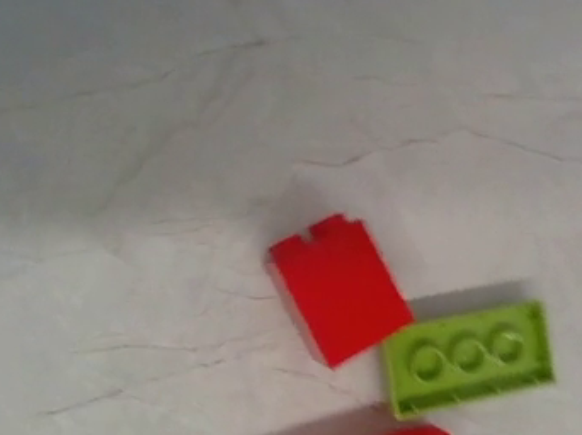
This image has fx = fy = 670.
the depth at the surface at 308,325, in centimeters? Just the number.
20.9
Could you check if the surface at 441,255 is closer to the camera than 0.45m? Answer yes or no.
yes
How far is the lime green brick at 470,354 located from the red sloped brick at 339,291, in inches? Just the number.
2.5
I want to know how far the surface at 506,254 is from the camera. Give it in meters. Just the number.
0.253
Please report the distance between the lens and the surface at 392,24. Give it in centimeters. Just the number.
25.4
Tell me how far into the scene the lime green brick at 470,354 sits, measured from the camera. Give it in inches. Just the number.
9.4
